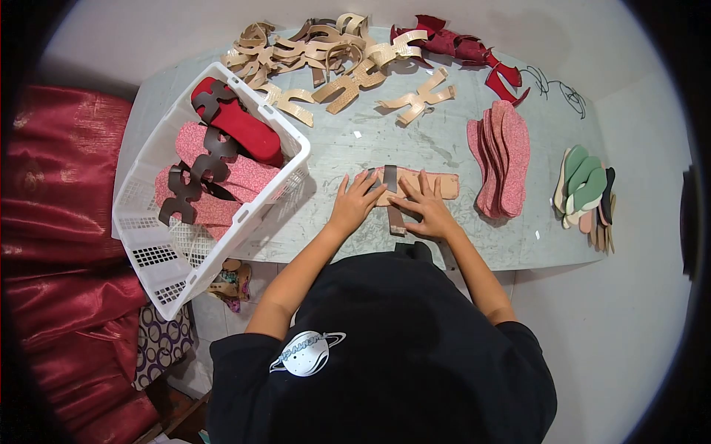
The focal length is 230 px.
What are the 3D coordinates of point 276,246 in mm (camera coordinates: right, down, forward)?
(-164, 53, 496)

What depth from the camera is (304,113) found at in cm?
49.3

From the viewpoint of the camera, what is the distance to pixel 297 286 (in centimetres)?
36.6

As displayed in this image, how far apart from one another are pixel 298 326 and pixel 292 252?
0.897 feet

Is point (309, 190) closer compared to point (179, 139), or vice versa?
point (179, 139)

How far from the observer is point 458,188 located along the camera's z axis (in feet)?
1.579

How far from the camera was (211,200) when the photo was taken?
1.356 feet

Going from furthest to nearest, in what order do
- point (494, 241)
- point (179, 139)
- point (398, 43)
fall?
point (494, 241)
point (398, 43)
point (179, 139)

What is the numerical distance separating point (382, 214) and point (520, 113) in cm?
53.9

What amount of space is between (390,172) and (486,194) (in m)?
0.229

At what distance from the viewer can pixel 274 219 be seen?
502 mm

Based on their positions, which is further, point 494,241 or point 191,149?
point 494,241

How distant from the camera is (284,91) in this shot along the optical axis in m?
0.495

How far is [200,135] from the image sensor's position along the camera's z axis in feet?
1.130

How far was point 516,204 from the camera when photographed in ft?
1.269

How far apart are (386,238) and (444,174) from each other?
19.9cm

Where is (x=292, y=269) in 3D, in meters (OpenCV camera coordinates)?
(-0.099, 0.081, 0.387)

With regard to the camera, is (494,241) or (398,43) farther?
(494,241)

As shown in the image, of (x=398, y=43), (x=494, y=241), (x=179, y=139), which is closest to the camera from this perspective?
(x=179, y=139)

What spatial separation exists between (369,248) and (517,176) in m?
0.367

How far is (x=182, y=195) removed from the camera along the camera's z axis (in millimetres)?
351

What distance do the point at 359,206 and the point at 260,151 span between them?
0.212 meters

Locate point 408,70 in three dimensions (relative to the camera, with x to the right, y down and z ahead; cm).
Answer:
(15.6, -40.2, 48.8)
